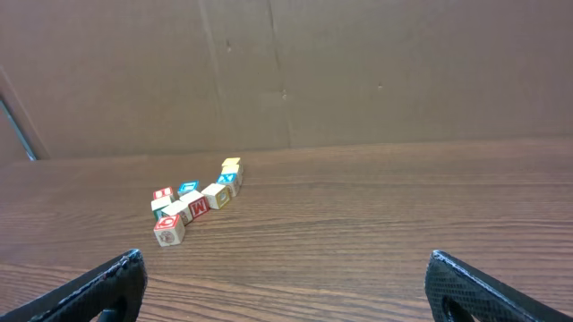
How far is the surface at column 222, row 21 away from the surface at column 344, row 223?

0.451 m

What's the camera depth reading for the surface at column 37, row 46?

0.713 m

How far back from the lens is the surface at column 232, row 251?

0.376 m

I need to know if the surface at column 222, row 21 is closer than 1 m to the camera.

yes

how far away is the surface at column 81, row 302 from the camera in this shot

0.066 m

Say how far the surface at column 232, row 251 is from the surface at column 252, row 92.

0.362 m

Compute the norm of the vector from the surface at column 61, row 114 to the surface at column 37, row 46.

0.174 m

